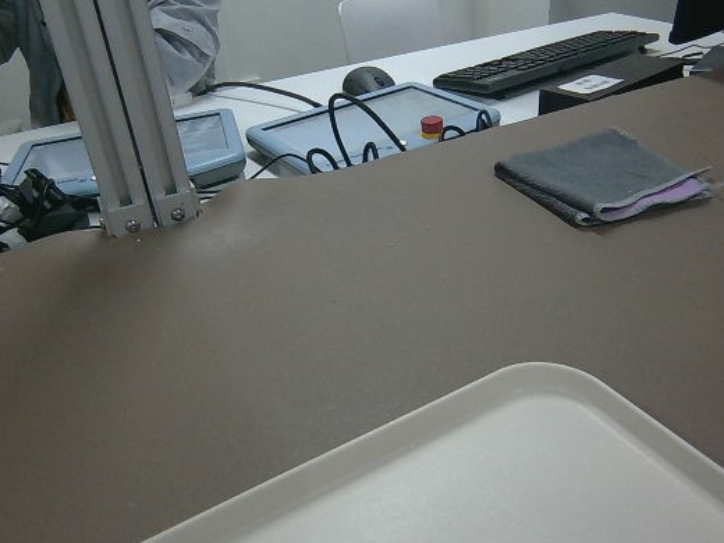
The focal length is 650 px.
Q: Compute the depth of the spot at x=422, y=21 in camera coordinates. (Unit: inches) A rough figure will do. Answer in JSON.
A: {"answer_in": 71}
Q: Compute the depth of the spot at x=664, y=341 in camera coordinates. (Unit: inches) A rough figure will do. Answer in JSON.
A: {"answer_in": 13}
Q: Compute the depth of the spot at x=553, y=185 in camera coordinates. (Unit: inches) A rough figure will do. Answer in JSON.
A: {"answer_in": 19}
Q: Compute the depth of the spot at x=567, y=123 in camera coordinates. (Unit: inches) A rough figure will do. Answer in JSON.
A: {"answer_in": 25}
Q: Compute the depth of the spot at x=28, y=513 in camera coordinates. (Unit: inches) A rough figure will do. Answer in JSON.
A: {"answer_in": 11}
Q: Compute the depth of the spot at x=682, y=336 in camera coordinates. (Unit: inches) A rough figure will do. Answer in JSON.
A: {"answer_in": 13}
